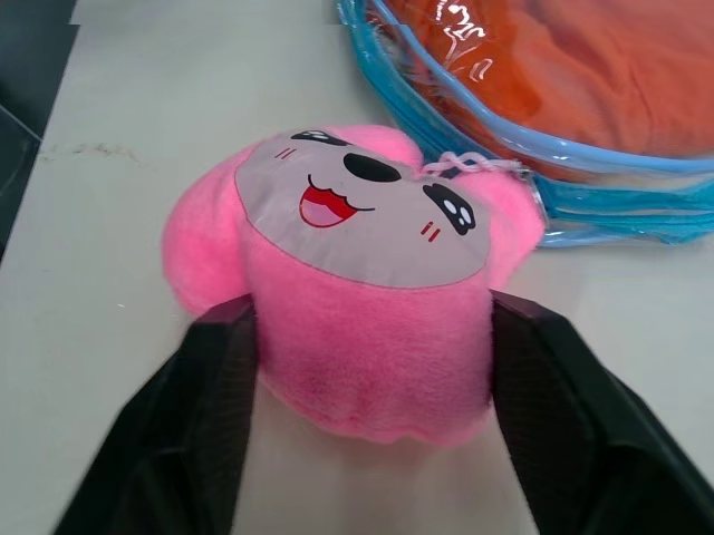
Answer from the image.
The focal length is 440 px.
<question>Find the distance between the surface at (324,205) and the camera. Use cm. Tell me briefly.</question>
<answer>The surface at (324,205) is at a depth of 9.1 centimetres.</answer>
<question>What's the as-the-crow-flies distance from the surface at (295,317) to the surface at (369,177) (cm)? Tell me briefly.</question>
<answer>The straight-line distance between the surface at (295,317) and the surface at (369,177) is 3.5 centimetres.</answer>
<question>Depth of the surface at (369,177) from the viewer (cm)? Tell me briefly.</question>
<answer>Relative to the camera, the surface at (369,177) sits at a depth of 9.7 centimetres.</answer>
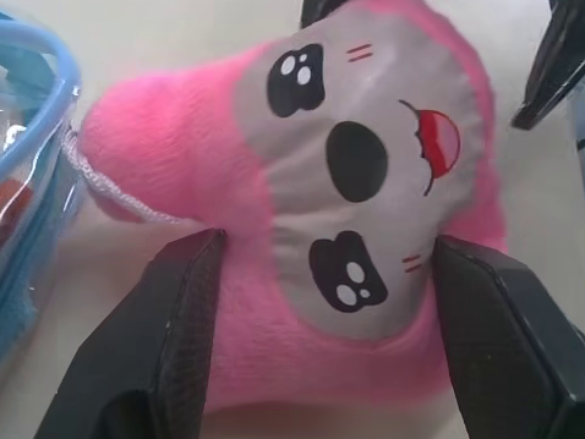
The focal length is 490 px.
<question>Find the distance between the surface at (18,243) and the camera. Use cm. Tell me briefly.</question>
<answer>The surface at (18,243) is at a depth of 11.4 centimetres.</answer>
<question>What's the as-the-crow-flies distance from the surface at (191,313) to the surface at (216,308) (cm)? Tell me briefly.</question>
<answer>The straight-line distance between the surface at (191,313) and the surface at (216,308) is 1.7 centimetres.</answer>
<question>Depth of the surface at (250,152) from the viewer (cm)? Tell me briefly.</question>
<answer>Relative to the camera, the surface at (250,152) sits at a depth of 10.2 centimetres.</answer>
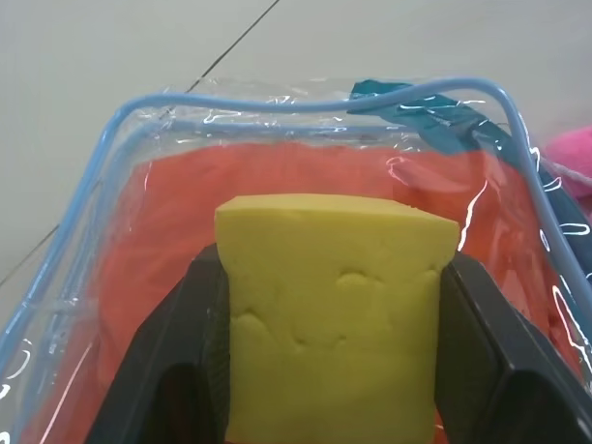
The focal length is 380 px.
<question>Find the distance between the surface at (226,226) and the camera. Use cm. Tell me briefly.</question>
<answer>The surface at (226,226) is at a depth of 7.4 centimetres.</answer>
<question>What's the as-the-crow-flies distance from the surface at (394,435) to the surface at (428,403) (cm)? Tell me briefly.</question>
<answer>The straight-line distance between the surface at (394,435) and the surface at (428,403) is 0.9 centimetres.</answer>
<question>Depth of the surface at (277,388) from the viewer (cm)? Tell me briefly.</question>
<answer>Relative to the camera, the surface at (277,388) sits at a depth of 7.4 centimetres.</answer>
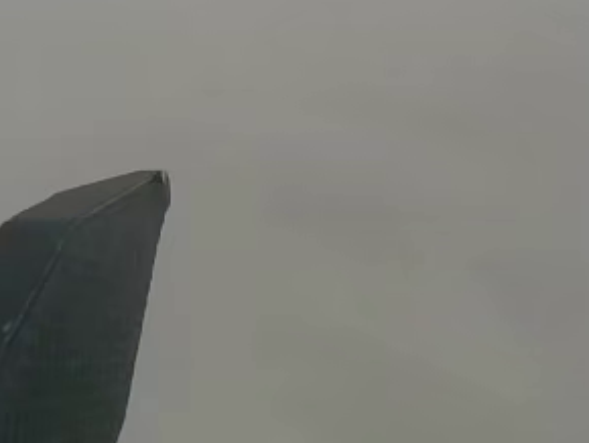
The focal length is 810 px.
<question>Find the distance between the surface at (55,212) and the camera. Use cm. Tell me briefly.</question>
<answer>The surface at (55,212) is at a depth of 8.0 centimetres.</answer>
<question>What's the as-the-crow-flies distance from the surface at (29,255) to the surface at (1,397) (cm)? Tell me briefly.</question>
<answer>The straight-line distance between the surface at (29,255) and the surface at (1,397) is 1.4 centimetres.</answer>
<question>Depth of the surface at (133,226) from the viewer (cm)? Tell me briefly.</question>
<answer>Relative to the camera, the surface at (133,226) sits at a depth of 9.2 centimetres.</answer>
